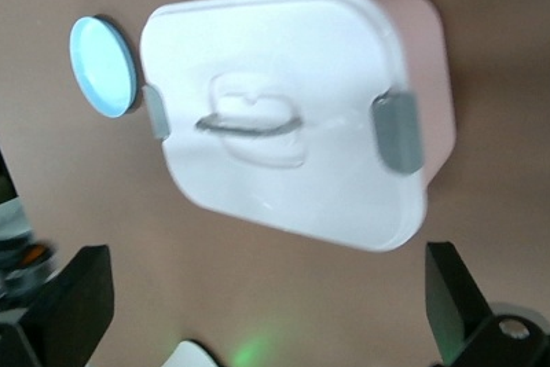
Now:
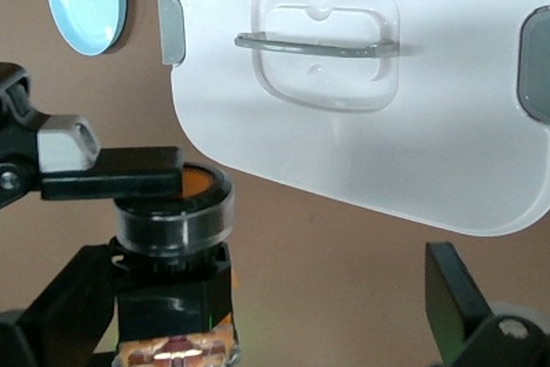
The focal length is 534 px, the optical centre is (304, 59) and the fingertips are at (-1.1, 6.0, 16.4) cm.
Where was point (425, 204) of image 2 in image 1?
[340, 230]
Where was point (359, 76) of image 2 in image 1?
[283, 143]
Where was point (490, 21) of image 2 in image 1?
[352, 105]
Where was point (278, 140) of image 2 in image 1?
[239, 189]
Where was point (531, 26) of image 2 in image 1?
[374, 109]
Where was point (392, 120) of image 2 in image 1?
[308, 173]
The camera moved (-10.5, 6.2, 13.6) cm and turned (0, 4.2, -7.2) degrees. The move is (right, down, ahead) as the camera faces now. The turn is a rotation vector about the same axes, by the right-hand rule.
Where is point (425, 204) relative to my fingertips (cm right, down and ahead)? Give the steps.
Same point in image 1: (340, 230)
Lens distortion: small
With the camera's turn undone = (340, 230) rotated by (0, -4.2, 7.2) degrees = (279, 231)
Disparity in x = 279 - 425 = -146 px
Pixels from centre = 279 - 304 = -25 px
Depth = (focal length * move right - pixels from centre * move ahead) / disparity = (534 * (-10.5) - (-25) * 13.6) / (-146) = (-5607 - (-340)) / (-146) = -5267 / (-146) = 36.1 cm
Right of the camera = (x - centre x) * depth / focal length = (425 - 304) * 36.1 / 534 = 8.2 cm
Down from the camera = (y - centre y) * depth / focal length = (204 - 59) * 36.1 / 534 = 9.8 cm
From the fingertips = (right, down, depth) - fingertips = (8.2, 9.8, 36.1) - (-1.1, 6.0, 16.4) = (9.3, 3.8, 19.7) cm
Is that point where the fingertips would close? no
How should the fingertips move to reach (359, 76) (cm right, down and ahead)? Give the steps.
Same point in image 1: (283, 143)
Lens distortion: small
With the camera's turn undone = (283, 143) rotated by (0, -4.2, 7.2) degrees = (233, 138)
Disparity in x = 233 - 359 = -126 px
Pixels from centre = 233 - 304 = -71 px
Depth = (focal length * move right - pixels from centre * move ahead) / disparity = (534 * (-10.5) - (-71) * 13.6) / (-126) = (-5607 - (-965.6)) / (-126) = -4641.4 / (-126) = 36.8 cm
Right of the camera = (x - centre x) * depth / focal length = (359 - 304) * 36.8 / 534 = 3.8 cm
Down from the camera = (y - centre y) * depth / focal length = (76 - 59) * 36.8 / 534 = 1.2 cm
From the fingertips = (right, down, depth) - fingertips = (3.8, 1.2, 36.8) - (-1.1, 6.0, 16.4) = (4.9, -4.8, 20.4) cm
Is that point where the fingertips would close? no
